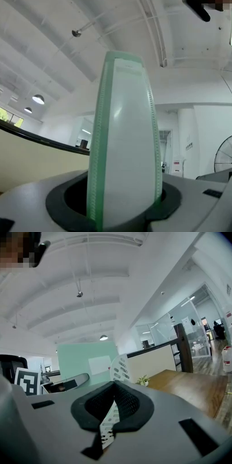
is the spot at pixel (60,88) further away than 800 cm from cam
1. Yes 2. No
2
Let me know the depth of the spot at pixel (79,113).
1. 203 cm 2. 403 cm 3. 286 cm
3
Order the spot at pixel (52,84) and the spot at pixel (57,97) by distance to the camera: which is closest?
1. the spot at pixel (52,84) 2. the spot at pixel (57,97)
1
